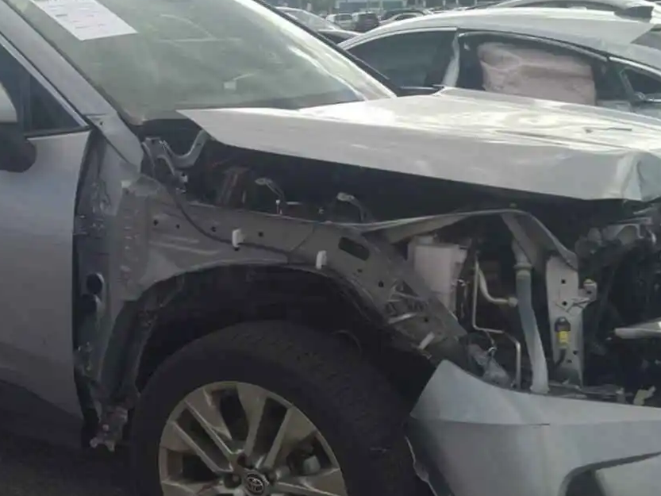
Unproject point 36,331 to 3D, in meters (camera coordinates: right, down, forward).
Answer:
(-0.85, 0.24, 3.36)

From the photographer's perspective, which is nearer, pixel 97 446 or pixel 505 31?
pixel 97 446

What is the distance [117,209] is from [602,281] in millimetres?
1291

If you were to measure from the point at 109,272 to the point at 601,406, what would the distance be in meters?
1.36

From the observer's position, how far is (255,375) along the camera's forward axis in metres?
2.95

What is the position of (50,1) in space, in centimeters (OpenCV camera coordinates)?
(-87, -77, 365)

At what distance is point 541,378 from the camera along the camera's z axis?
9.13ft

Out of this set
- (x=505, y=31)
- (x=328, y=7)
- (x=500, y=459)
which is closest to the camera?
(x=500, y=459)

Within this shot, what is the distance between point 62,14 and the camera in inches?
142

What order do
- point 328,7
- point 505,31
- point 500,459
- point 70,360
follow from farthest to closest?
1. point 328,7
2. point 505,31
3. point 70,360
4. point 500,459

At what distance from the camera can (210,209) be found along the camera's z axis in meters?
3.12

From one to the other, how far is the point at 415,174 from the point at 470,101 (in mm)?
1096

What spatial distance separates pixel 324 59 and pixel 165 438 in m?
1.83

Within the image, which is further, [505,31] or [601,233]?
[505,31]

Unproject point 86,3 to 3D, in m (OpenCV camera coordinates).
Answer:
(-0.78, -0.78, 3.76)

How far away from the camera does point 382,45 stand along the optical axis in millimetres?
7454

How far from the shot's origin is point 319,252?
2.97m

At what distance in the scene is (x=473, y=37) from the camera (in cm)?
718

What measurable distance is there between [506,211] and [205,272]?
0.80 m

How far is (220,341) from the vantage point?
9.99ft

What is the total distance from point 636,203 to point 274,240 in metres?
0.93

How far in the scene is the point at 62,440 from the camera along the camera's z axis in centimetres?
346
